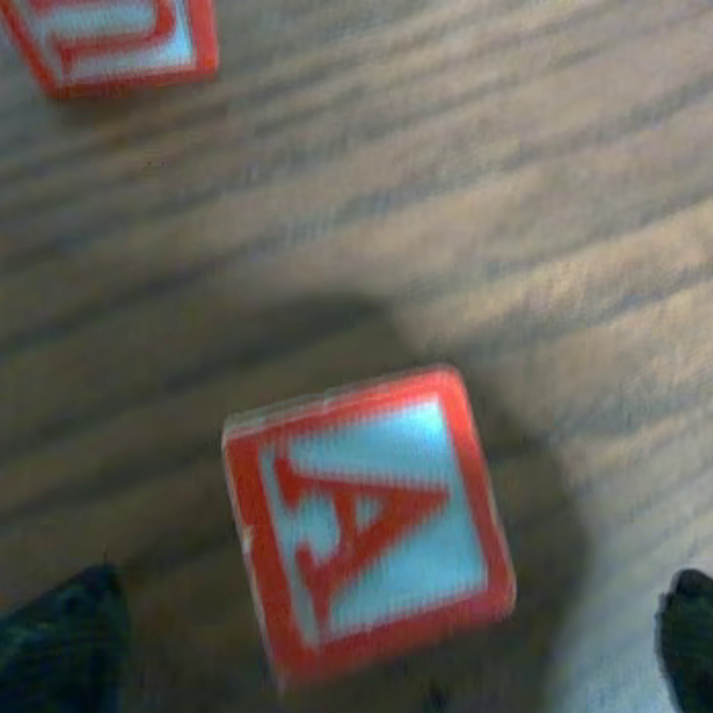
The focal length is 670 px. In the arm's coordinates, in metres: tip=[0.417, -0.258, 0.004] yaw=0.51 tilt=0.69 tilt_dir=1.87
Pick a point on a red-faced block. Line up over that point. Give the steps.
Red-faced block: at (99, 44)
Spot straight below the gripper: (388, 604)
Error right in the picture ≈ -0.047 m
Error up in the picture ≈ 0.082 m
Picture right, in the arm's axes = (cos(yaw), sin(yaw)) = (cos(0.51), sin(0.51)) = (0.873, 0.488)
Picture up, in the arm's axes = (-sin(yaw), cos(yaw)) = (-0.488, 0.873)
Move = error right × picture right + error up × picture up = -0.047 × (0.873, 0.488) + 0.082 × (-0.488, 0.873) = (-0.081, 0.049) m
New position = tip + move = (0.417, -0.258) + (-0.081, 0.049) = (0.336, -0.209) m
Length of the move = √((-0.081)² + 0.049²) = 0.095 m
Lined up before moving (within 0.02 m)? 0.095 ≥ 0.02, so no
